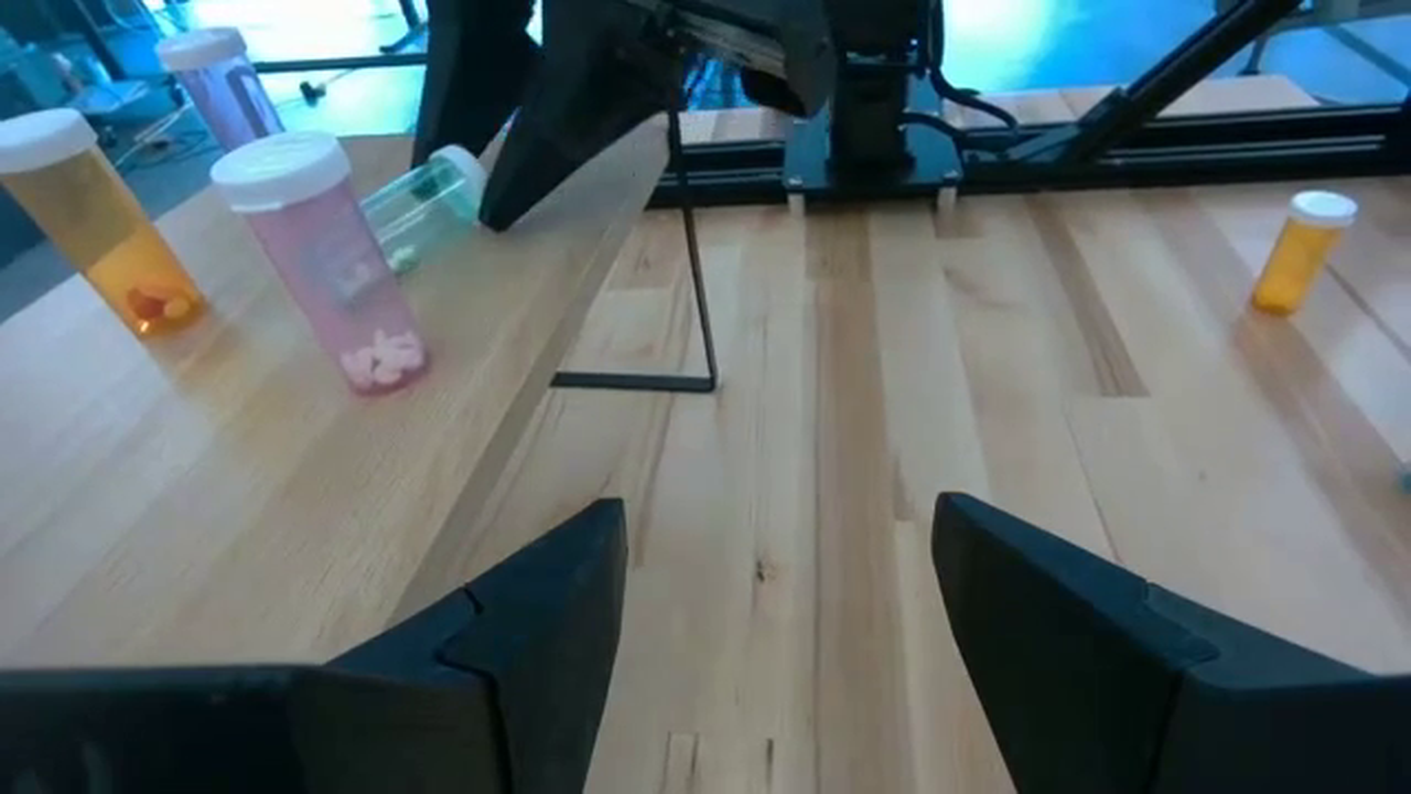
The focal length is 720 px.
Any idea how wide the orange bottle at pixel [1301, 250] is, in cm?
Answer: Just about 2.7cm.
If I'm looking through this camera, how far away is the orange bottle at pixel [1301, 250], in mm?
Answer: About 371mm.
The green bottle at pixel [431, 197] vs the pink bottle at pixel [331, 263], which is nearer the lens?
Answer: That would be the pink bottle.
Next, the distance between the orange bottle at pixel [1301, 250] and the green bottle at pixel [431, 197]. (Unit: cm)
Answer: Best guess: 42.5cm.
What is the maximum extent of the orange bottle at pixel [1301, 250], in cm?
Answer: Roughly 6.5cm.
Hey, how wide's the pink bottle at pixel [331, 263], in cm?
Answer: Close to 2.3cm.
